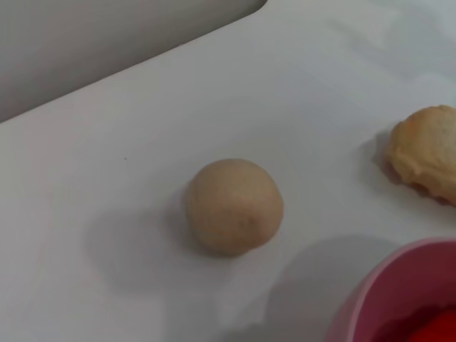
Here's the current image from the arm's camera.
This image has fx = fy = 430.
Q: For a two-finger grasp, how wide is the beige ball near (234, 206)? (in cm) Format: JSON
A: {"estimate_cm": 5.8}
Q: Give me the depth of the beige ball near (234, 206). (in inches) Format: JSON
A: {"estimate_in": 9.8}
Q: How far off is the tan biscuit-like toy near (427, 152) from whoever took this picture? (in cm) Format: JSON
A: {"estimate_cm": 29.3}
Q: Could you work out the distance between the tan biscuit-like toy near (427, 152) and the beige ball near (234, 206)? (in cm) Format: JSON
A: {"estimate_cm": 14.1}
